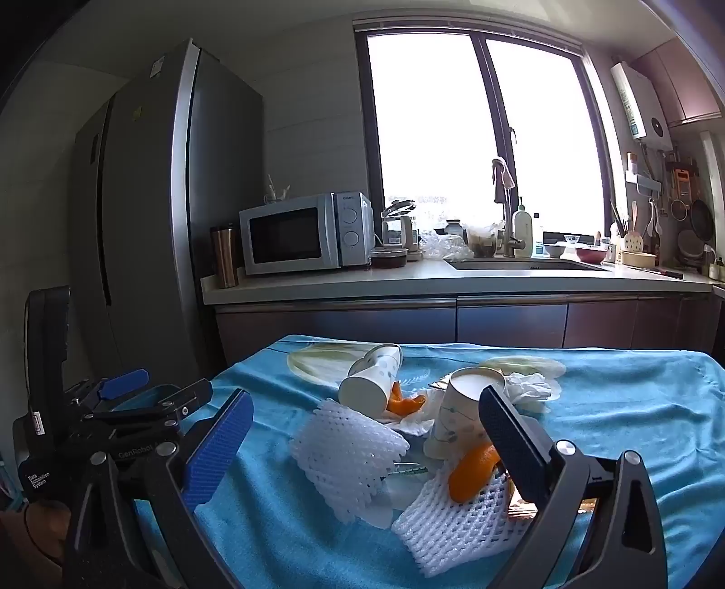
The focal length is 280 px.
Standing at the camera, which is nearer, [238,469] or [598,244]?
[238,469]

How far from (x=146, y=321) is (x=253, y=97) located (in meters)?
1.125

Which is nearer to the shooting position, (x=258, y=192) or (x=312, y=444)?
(x=312, y=444)

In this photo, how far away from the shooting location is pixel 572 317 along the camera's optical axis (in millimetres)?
638

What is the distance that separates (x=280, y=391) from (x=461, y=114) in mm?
1485

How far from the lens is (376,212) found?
124.0cm

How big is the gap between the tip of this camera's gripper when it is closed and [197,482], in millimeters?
86

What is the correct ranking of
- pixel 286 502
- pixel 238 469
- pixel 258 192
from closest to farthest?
pixel 286 502, pixel 238 469, pixel 258 192

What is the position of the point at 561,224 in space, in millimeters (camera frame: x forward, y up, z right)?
(1178, 480, 1069)

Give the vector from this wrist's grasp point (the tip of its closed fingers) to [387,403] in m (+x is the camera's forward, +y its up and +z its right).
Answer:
(0.151, -0.058, 0.023)

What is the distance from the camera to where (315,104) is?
107.0 cm

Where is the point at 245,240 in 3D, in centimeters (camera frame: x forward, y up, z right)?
(93.4, 26.9, -43.3)

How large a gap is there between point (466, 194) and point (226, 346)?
49.23 inches

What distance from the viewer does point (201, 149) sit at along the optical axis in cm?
71.6

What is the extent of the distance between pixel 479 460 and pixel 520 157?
151.0cm

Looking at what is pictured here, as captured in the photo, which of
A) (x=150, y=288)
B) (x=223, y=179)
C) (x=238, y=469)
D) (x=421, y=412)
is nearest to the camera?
(x=238, y=469)

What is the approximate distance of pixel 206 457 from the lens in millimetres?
67

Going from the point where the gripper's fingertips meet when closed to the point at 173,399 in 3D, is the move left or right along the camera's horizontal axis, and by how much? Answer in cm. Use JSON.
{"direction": "left", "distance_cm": 12.2}

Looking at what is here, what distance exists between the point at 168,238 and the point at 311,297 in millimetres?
481

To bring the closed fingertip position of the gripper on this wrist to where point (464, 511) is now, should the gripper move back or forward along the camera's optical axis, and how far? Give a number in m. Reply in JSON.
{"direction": "forward", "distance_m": 0.028}

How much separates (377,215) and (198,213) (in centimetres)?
77.5

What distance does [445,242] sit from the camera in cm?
107.8

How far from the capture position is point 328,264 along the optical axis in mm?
876

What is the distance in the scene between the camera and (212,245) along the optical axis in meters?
0.796

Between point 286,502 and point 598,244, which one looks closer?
point 286,502

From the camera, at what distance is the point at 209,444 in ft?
0.231

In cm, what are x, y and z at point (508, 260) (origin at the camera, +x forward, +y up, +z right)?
(105.1, 22.5, 61.1)
